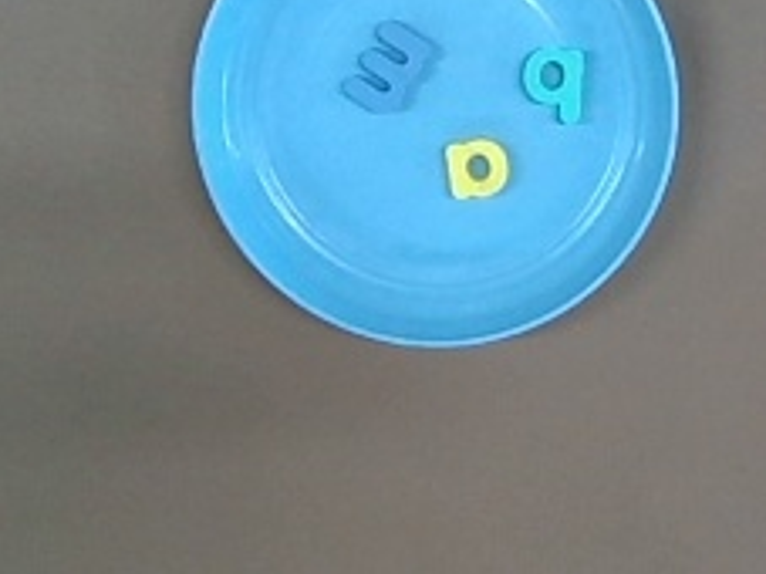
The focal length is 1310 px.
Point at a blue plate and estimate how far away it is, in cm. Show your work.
Pixel: (413, 281)
Opposite edges: (190, 106), (679, 106)
Size in pixels = 679 − 190 = 489 px
Actual size ≈ 20.0 cm
Distance = focal length × actual size / size in pixels = 1310 × 20.0 / 489 = 53.6 cm
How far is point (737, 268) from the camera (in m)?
0.564
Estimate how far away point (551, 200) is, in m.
0.554
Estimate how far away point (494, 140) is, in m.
0.552
